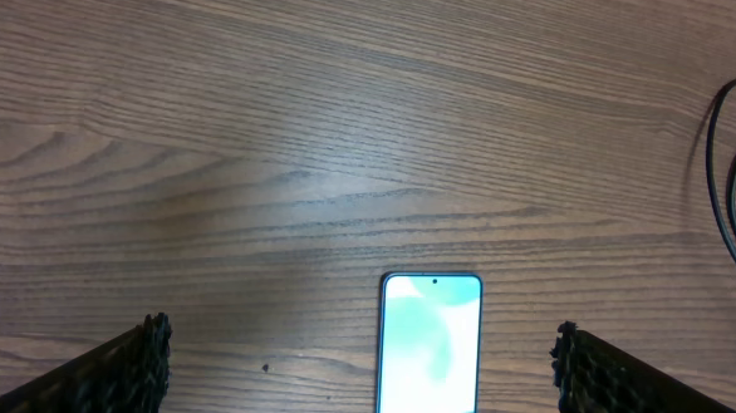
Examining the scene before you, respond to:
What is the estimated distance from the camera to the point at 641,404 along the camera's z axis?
69mm

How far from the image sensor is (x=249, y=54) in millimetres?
264

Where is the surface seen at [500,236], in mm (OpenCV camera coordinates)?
(101, 23, 310)

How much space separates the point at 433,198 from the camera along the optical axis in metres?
0.297

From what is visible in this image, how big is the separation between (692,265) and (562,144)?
0.170 m

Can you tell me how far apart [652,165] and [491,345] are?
20.8 centimetres

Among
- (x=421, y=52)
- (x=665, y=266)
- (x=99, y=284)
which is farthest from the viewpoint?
(x=665, y=266)

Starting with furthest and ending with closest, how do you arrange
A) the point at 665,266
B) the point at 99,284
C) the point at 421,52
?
1. the point at 665,266
2. the point at 421,52
3. the point at 99,284

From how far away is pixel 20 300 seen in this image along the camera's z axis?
234 millimetres

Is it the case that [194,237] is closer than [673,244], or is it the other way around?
[194,237]

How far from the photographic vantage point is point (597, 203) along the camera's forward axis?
13.06 inches

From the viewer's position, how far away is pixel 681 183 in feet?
1.158

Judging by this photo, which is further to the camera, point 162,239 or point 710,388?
point 710,388

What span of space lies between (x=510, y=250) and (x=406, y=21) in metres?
0.186

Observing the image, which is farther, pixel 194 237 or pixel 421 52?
pixel 421 52

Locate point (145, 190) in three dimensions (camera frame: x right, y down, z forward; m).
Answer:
(-0.137, -0.010, 0.250)

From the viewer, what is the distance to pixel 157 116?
9.89 inches

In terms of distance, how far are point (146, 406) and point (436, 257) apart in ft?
0.758

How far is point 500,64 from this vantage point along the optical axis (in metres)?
0.309

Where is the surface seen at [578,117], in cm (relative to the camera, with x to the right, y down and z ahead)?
(16.9, -7.2, 32.6)

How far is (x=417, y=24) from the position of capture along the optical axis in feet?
0.958

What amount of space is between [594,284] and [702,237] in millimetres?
121

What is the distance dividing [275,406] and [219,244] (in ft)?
0.376
